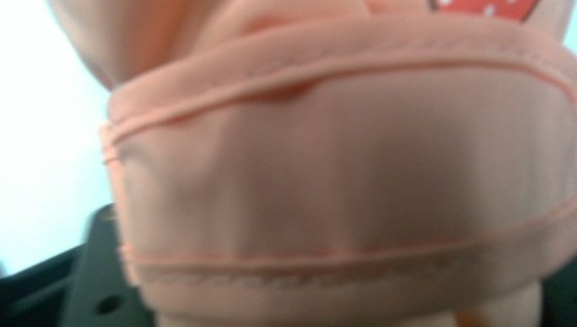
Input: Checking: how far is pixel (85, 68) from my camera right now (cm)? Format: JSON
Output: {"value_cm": 12.1}
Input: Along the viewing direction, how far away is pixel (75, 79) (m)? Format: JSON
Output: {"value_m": 0.120}
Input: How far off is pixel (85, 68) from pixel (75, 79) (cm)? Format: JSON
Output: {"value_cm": 0.6}
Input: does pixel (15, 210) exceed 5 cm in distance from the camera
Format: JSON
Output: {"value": true}
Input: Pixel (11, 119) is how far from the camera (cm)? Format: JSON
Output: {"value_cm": 11.6}
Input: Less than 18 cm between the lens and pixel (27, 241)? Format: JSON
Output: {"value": true}
